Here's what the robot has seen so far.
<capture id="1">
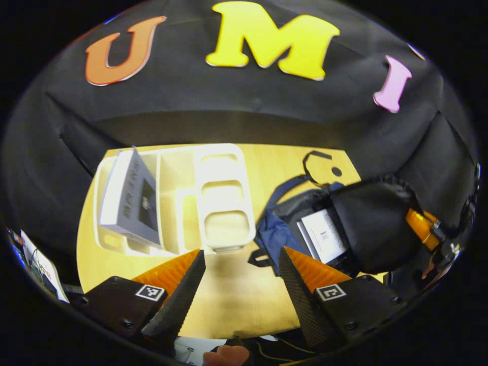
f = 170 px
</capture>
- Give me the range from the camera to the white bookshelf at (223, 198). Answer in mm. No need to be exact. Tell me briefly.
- 290 mm or so.
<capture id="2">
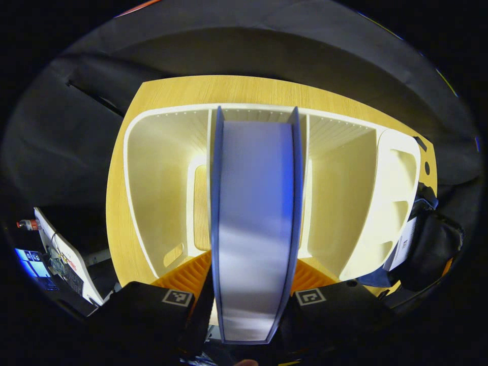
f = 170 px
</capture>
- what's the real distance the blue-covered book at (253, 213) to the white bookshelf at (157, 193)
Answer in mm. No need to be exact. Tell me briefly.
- roughly 132 mm
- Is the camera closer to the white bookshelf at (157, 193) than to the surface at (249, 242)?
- Nope
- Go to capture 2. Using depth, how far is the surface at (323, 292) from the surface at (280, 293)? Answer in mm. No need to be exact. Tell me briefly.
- Roughly 39 mm.
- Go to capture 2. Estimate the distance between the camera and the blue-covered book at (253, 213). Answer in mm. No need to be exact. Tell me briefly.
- Somewhere near 94 mm.
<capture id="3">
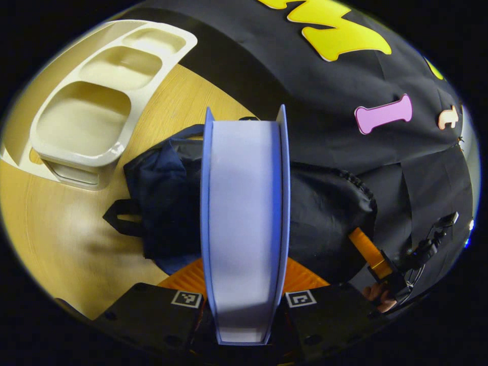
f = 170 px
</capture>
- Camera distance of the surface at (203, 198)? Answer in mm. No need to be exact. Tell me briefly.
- It's 80 mm away.
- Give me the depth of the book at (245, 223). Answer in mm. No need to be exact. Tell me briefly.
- It's 83 mm away.
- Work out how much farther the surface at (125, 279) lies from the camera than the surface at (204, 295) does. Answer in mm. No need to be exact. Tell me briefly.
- That's about 77 mm.
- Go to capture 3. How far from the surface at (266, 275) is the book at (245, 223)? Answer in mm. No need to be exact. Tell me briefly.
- About 38 mm.
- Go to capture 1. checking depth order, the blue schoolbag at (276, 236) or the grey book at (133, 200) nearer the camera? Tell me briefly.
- The grey book is nearer the lens.
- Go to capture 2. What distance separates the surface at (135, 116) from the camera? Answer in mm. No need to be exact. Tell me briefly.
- It's about 279 mm away.
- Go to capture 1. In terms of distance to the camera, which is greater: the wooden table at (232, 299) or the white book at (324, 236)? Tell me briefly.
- The white book is more distant.
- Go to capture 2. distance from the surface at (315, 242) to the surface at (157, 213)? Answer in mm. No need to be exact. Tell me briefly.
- It comes to 255 mm.
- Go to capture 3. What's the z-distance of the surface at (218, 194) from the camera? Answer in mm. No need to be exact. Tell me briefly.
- I'd say 85 mm.
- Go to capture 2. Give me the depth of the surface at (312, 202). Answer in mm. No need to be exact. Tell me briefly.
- Somewhere near 276 mm.
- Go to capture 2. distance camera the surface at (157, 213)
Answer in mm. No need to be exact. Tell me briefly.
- That's 169 mm.
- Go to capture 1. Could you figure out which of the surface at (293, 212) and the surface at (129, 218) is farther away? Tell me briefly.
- The surface at (293, 212), I'd say.
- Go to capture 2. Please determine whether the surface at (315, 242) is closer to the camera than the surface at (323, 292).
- Nope
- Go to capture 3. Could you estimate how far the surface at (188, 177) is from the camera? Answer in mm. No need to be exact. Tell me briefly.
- The surface at (188, 177) sits about 232 mm away.
